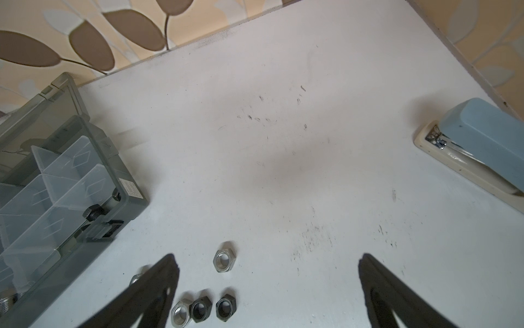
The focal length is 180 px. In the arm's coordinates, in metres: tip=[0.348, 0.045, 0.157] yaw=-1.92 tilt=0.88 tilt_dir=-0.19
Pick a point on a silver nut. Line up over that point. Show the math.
Silver nut: at (224, 258)
Where the gripper would land: (288, 253)
Offset right in the picture ≈ -0.083 m
Offset up in the picture ≈ -0.008 m
Picture right, in the arm's axes = (cos(yaw), sin(yaw)) = (cos(-1.92), sin(-1.92)) = (-0.342, -0.940)
Picture up, in the arm's axes = (-sin(yaw), cos(yaw)) = (0.940, -0.342)
Move = offset right * picture right + offset up * picture up = -0.083 * (-0.342, -0.940) + (-0.008) * (0.940, -0.342) = (0.021, 0.081) m
Goal = tip + move = (0.348, 0.045) + (0.021, 0.081) = (0.369, 0.126) m
Distance to move = sqrt(0.021^2 + 0.081^2) = 0.084 m
Already lined up (within 0.02 m)? 0.084 >= 0.02, so no
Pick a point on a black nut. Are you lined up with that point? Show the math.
Black nut: at (201, 306)
Where the gripper would land: (288, 253)
Offset right in the picture ≈ -0.109 m
Offset up in the picture ≈ -0.057 m
Picture right, in the arm's axes = (cos(yaw), sin(yaw)) = (cos(-1.92), sin(-1.92)) = (-0.342, -0.940)
Picture up, in the arm's axes = (-sin(yaw), cos(yaw)) = (0.940, -0.342)
Move = offset right * picture right + offset up * picture up = -0.109 * (-0.342, -0.940) + (-0.057) * (0.940, -0.342) = (-0.016, 0.122) m
Goal = tip + move = (0.348, 0.045) + (-0.016, 0.122) = (0.332, 0.167) m
Distance to move = sqrt((-0.016)^2 + 0.122^2) = 0.123 m
Lined up (within 0.02 m)? 0.123 >= 0.02, so no
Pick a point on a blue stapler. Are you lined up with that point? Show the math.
Blue stapler: at (475, 140)
Where the gripper would land: (288, 253)
Offset right in the picture ≈ 0.195 m
Offset up in the picture ≈ 0.100 m
Picture right, in the arm's axes = (cos(yaw), sin(yaw)) = (cos(-1.92), sin(-1.92)) = (-0.342, -0.940)
Picture up, in the arm's axes = (-sin(yaw), cos(yaw)) = (0.940, -0.342)
Move = offset right * picture right + offset up * picture up = 0.195 * (-0.342, -0.940) + 0.100 * (0.940, -0.342) = (0.027, -0.217) m
Goal = tip + move = (0.348, 0.045) + (0.027, -0.217) = (0.375, -0.172) m
Distance to move = sqrt(0.027^2 + (-0.217)^2) = 0.219 m
Lined up (within 0.02 m)? 0.219 >= 0.02, so no
